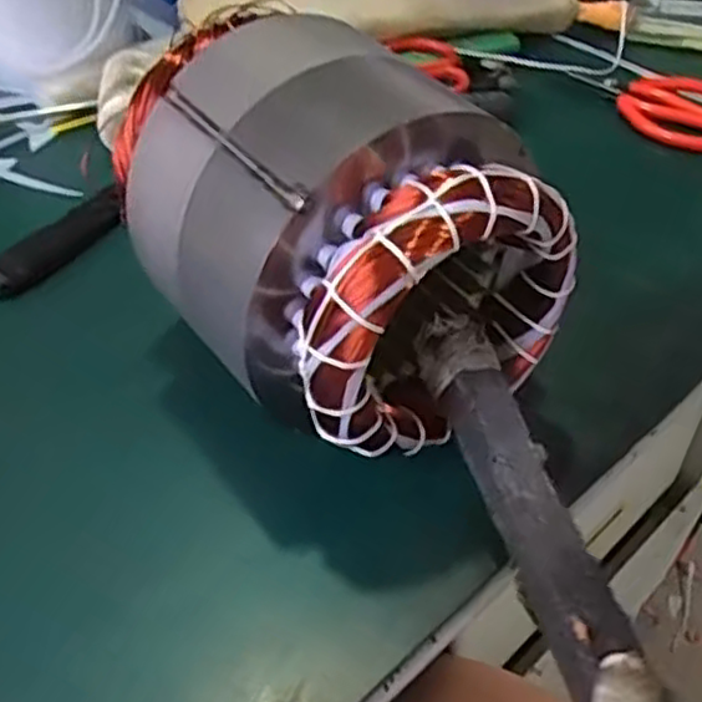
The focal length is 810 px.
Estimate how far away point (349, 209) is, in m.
0.30
